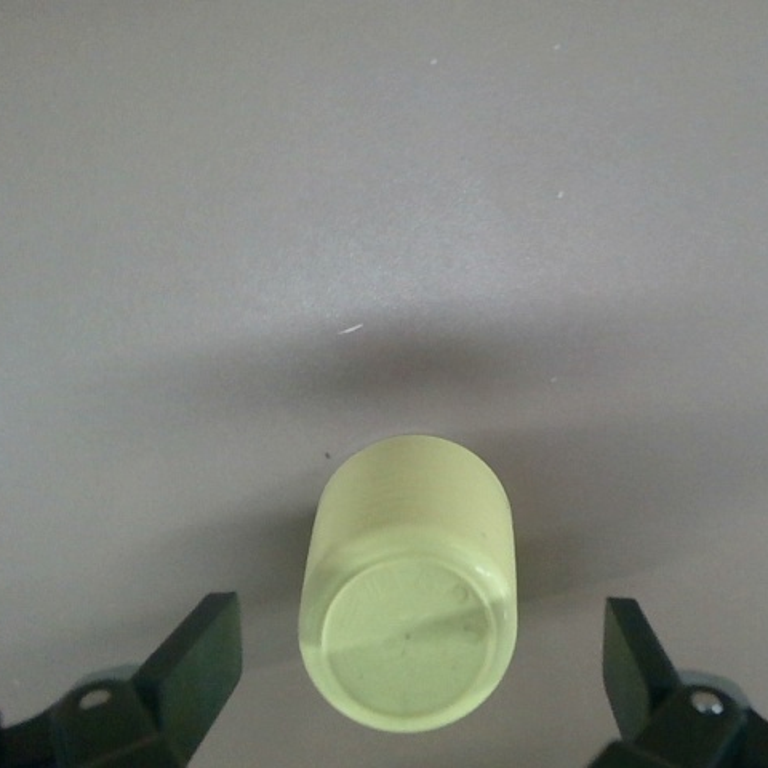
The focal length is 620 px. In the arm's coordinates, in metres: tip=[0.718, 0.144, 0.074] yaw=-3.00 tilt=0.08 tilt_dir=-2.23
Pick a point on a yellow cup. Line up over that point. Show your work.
Yellow cup: pixel (407, 616)
Going straight down, the gripper lands at: (428, 611)
Gap right in the image ≈ -0.006 m
Gap up in the image ≈ 0.003 m
Image right, in the arm's axes = (cos(yaw), sin(yaw)) = (cos(-3.00), sin(-3.00)) = (-0.990, -0.141)
Image up, in the arm's axes = (-sin(yaw), cos(yaw)) = (0.141, -0.990)
Move = gap right × image right + gap up × image up = -0.006 × (-0.990, -0.141) + 0.003 × (0.141, -0.990) = (0.006, -0.002) m
Goal = tip + move = (0.718, 0.144) + (0.006, -0.002) = (0.724, 0.142) m
Length of the move = √(0.006² + (-0.002)²) = 0.006 m
Lined up before moving (within 0.02 m)? 0.006 < 0.02, so yes
